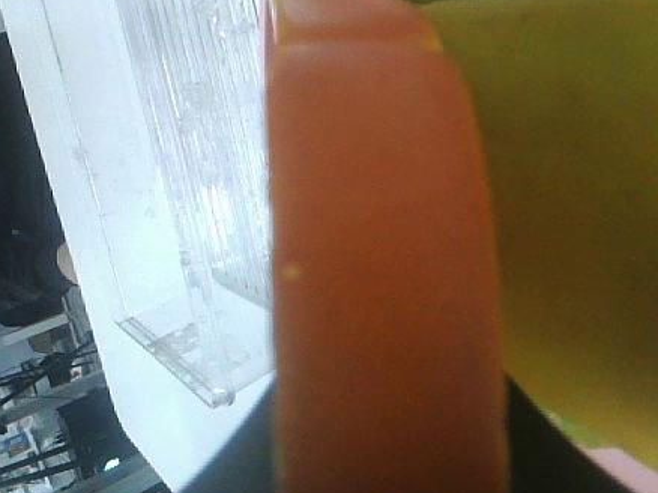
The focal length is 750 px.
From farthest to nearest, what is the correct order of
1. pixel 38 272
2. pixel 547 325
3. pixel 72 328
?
pixel 72 328 > pixel 38 272 > pixel 547 325

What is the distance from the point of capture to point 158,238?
423mm

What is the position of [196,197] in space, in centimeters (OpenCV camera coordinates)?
(-6.5, -2.4, 36.9)

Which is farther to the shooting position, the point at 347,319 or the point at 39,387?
the point at 39,387

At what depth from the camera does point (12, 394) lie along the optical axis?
3.679 metres

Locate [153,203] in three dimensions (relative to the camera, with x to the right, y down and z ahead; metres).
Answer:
(-0.097, -0.024, 0.424)

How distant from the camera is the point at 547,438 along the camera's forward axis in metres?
0.086

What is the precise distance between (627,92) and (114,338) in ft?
1.976

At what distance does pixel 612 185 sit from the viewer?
0.376ft

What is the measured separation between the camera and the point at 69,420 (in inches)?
126.87

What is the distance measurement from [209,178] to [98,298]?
0.353 meters

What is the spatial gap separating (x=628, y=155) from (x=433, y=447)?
0.208 ft

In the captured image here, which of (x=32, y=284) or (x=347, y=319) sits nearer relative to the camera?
(x=347, y=319)

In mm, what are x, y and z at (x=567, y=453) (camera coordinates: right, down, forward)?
(26, 23, 83)

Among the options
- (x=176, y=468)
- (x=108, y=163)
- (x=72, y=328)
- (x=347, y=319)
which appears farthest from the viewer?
(x=72, y=328)

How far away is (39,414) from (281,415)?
3766 mm

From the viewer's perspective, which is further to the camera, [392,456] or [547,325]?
[547,325]

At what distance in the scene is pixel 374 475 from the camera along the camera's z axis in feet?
0.224

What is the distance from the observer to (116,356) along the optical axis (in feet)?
2.210

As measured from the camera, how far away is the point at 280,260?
6.8 cm

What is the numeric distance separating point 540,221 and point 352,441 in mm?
75

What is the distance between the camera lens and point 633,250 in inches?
4.52

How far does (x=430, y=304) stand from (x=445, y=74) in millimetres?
23
